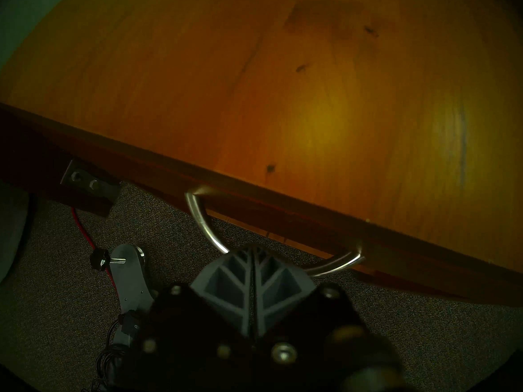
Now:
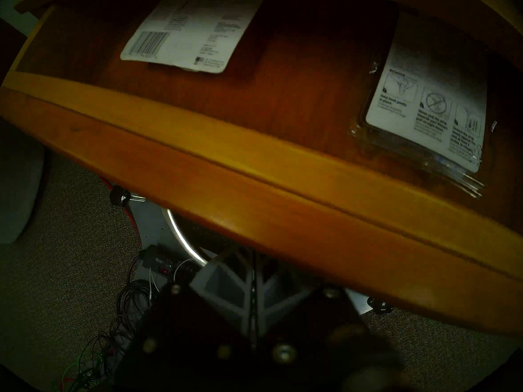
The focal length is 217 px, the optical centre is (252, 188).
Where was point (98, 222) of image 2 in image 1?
[78, 278]
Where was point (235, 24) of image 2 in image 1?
hidden
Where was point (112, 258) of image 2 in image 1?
[91, 316]
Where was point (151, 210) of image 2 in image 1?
[130, 271]
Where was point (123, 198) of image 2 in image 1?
[103, 262]
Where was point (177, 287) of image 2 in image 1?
on the gripper
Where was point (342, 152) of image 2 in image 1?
hidden
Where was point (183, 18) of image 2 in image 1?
hidden
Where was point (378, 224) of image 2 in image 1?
moved
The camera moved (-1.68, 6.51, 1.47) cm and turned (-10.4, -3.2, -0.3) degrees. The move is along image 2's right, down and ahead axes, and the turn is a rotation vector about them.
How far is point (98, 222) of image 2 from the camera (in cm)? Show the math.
In image 1: (78, 278)
Lens distortion: too large to triangulate
Depth by eye ≈ 75.4 cm
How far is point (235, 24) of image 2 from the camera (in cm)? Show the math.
In image 1: hidden, so can't triangulate
Depth by eye ≈ 13.7 cm
